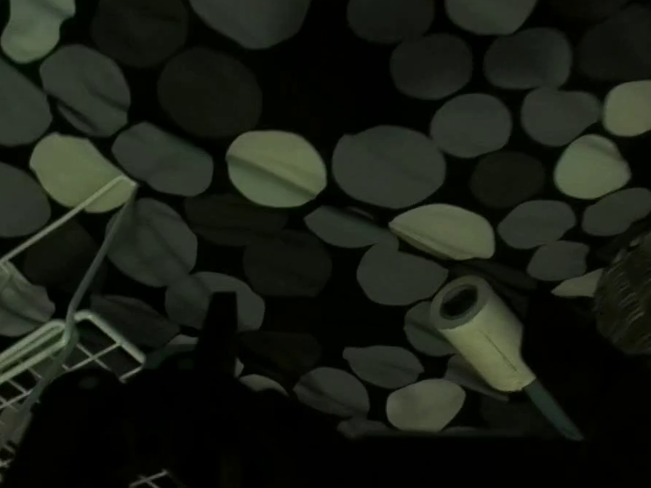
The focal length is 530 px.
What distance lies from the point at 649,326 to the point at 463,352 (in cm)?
15.6

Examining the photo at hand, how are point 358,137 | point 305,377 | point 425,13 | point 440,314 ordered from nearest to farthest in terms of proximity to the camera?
point 425,13 < point 358,137 < point 440,314 < point 305,377

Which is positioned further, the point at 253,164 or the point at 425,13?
the point at 253,164

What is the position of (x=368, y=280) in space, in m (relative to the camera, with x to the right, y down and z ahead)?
(0.039, 0.034, 0.504)

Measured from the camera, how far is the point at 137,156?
1.458ft

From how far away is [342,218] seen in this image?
46.4cm

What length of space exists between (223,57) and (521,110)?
218mm

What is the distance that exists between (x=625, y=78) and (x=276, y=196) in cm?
26.4

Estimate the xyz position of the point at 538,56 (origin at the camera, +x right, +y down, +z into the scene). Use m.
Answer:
(0.141, -0.125, 0.372)

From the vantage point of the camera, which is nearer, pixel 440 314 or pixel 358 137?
pixel 358 137

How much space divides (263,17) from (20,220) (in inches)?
12.97

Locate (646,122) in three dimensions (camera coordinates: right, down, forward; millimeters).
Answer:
(221, -84, 393)

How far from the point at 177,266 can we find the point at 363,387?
245 mm

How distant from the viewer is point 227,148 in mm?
436

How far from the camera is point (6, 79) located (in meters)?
0.430

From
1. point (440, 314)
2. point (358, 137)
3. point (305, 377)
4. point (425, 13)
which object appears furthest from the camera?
point (305, 377)

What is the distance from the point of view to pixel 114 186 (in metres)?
0.486

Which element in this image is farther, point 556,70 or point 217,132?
point 217,132

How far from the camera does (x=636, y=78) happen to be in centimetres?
37.6

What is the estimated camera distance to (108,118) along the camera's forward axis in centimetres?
42.9

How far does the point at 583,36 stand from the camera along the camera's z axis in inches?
14.31

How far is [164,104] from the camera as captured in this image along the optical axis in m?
0.418

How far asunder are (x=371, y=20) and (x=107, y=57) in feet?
0.664
